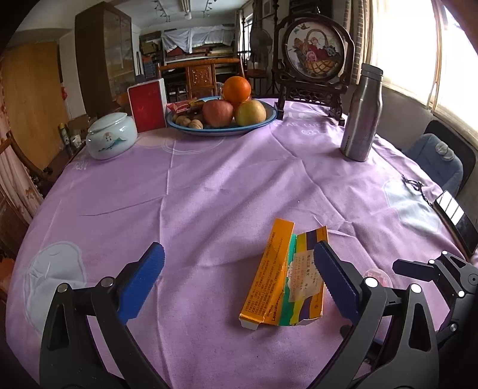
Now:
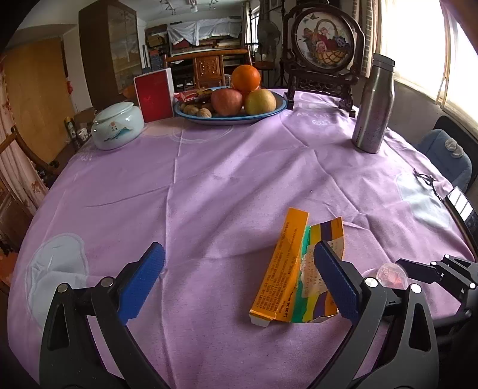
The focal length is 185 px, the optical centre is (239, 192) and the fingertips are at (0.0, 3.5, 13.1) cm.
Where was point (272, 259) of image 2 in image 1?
[260, 267]
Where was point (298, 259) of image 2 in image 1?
[284, 267]
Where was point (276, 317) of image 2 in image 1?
[264, 321]
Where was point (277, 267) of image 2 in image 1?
[264, 274]
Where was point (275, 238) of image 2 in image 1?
[262, 247]
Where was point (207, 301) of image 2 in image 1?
[200, 306]
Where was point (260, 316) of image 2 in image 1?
[249, 320]
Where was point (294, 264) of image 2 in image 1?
[280, 271]
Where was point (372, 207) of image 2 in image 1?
[359, 215]
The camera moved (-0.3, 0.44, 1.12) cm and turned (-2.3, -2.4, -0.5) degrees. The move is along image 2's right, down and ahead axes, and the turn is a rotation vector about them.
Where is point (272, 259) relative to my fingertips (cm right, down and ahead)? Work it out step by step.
Match in image 1: (260, 267)
Lens distortion: small
Without the rotation = (260, 267) rotated by (2.3, 2.4, 0.5) degrees = (267, 259)
Disparity in x = 267 - 272 = -5 px, too small to triangulate
Estimated depth ≈ 14.3 cm
Right of the camera ≈ 2.8 cm
Down from the camera ≈ 5.6 cm
From the fingertips = (right, down, depth) - fingertips = (2.8, 5.6, 14.3) - (0.0, 3.5, 13.1) = (2.8, 2.1, 1.2) cm
Between the fingers? no
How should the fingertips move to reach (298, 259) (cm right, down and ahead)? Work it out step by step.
Match in image 1: (284, 267)
Lens distortion: small
Without the rotation = (284, 267) rotated by (2.3, 2.4, 0.5) degrees = (291, 260)
Disparity in x = 291 - 298 = -7 px, too small to triangulate
Estimated depth ≈ 14.5 cm
Right of the camera ≈ 5.1 cm
Down from the camera ≈ 5.8 cm
From the fingertips = (right, down, depth) - fingertips = (5.1, 5.8, 14.5) - (0.0, 3.5, 13.1) = (5.1, 2.3, 1.4) cm
Between the fingers? no
